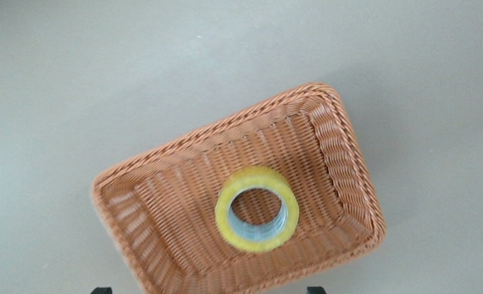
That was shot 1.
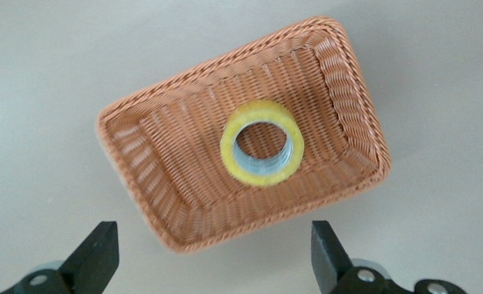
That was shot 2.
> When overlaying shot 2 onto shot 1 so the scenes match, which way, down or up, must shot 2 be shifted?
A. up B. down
B. down
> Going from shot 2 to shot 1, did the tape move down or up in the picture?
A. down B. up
A. down
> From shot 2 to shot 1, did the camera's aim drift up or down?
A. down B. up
B. up
